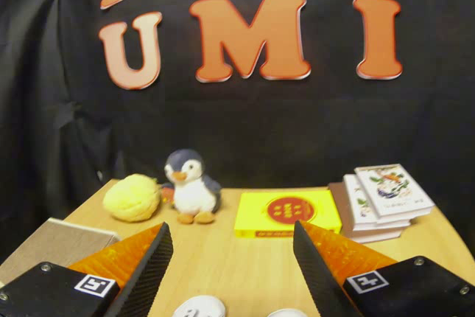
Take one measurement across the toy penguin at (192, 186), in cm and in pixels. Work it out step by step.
True span: about 12.0 cm
Edge pixels: (173, 191), (216, 181)
Apparent span = sqrt((216 - 173)^2 + (191 - 181)^2) = 44 px
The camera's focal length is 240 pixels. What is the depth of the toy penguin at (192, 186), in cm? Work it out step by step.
Distance from the camera = focal length * true span / apparent span = 240 * 12.0 / 44 = 65.5 cm
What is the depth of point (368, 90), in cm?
66.3
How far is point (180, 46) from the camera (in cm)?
77.4
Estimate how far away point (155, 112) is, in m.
0.90
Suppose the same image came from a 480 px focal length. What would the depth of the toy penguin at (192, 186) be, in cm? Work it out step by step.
Distance from the camera = focal length * true span / apparent span = 480 * 12.0 / 44 = 130.9 cm
